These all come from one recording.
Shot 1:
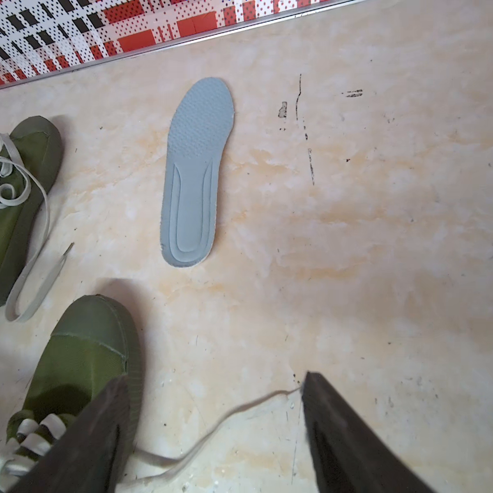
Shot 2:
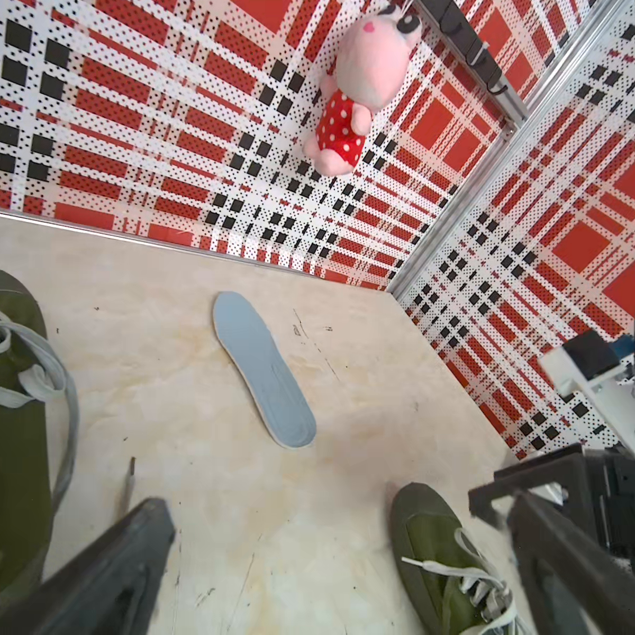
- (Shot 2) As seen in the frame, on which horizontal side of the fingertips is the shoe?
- right
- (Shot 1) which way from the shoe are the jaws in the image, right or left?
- right
